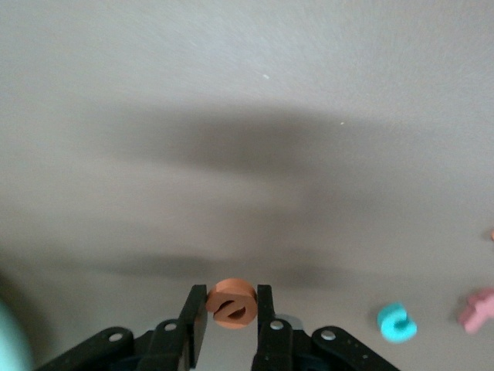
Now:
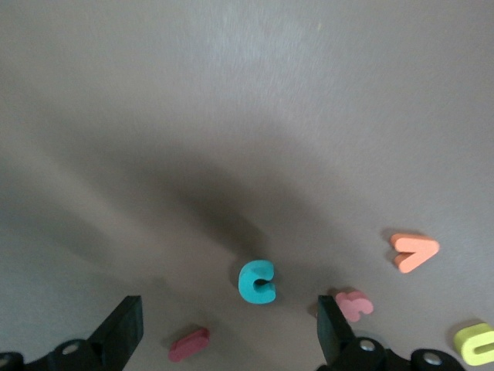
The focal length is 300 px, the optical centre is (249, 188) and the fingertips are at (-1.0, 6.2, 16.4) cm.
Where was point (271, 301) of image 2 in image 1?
[413, 335]
